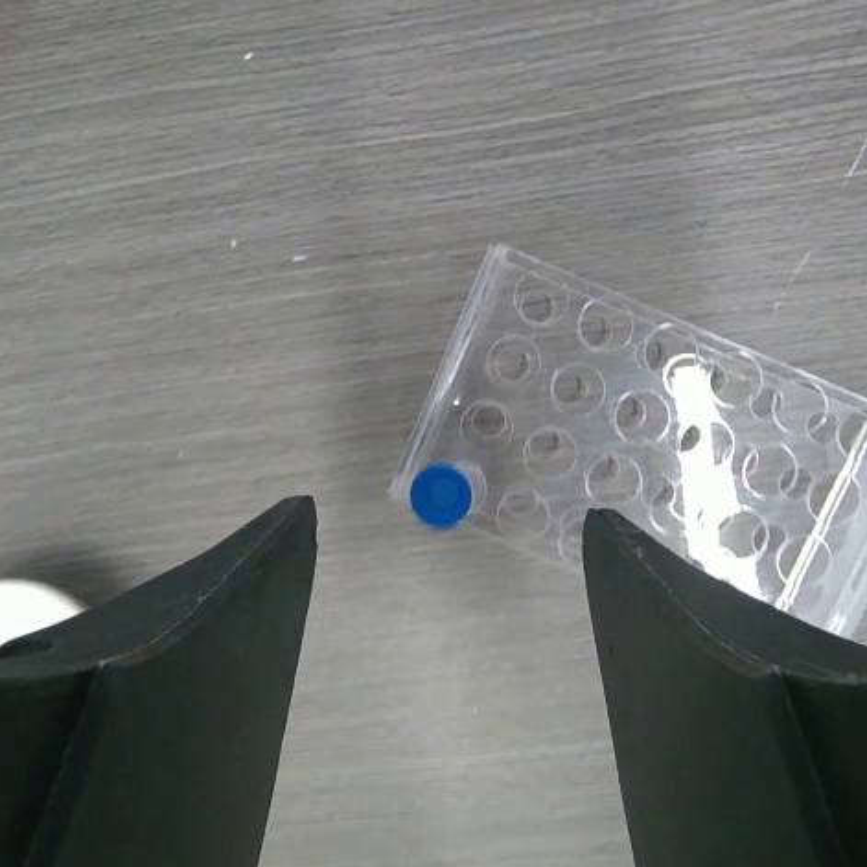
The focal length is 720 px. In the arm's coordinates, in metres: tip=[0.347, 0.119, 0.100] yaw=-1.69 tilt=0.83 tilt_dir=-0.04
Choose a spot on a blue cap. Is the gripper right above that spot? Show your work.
Blue cap: pixel (442, 492)
Going straight down, the gripper lands at: (445, 528)
Error right in the image: about -0.001 m
Error up in the image: about 0.008 m
Image right, in the arm's axes = (cos(yaw), sin(yaw)) = (cos(-1.69), sin(-1.69)) = (-0.119, -0.993)
Image up, in the arm's axes = (-sin(yaw), cos(yaw)) = (0.993, -0.119)
Move = error right * image right + error up * image up = -0.001 * (-0.119, -0.993) + 0.008 * (0.993, -0.119) = (0.008, 0.000) m
Target = tip + move = (0.347, 0.119) + (0.008, 0.000) = (0.355, 0.119) m
Distance to move = sqrt(0.008^2 + 0.000^2) = 0.008 m
Lined up (within 0.02 m)? 0.008 < 0.02, so yes
